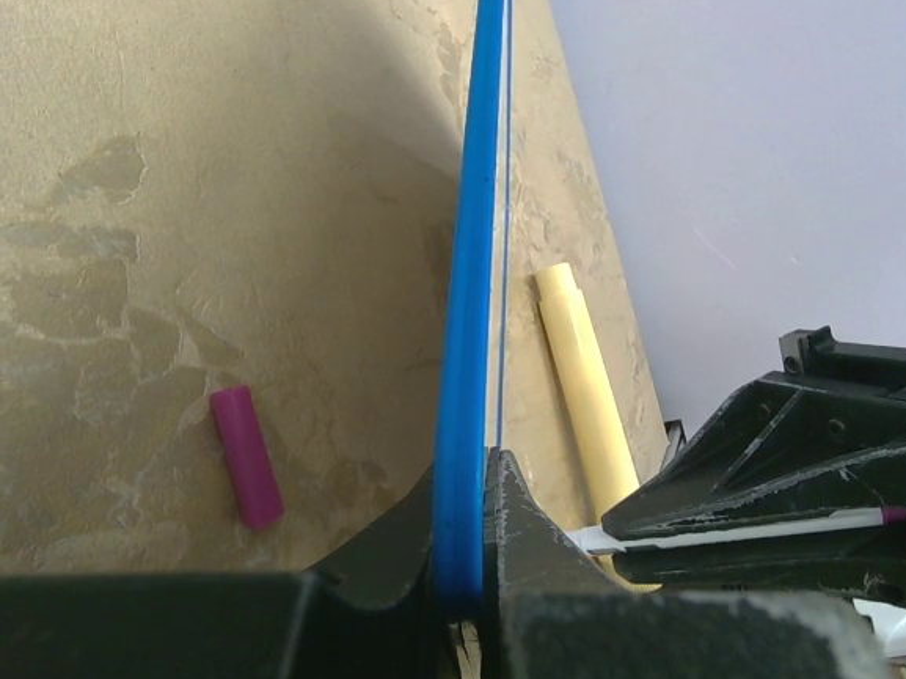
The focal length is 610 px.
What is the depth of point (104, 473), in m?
0.149
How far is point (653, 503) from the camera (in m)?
0.205
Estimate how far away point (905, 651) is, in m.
0.398
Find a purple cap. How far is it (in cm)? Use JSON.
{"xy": [256, 488], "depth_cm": 18.0}
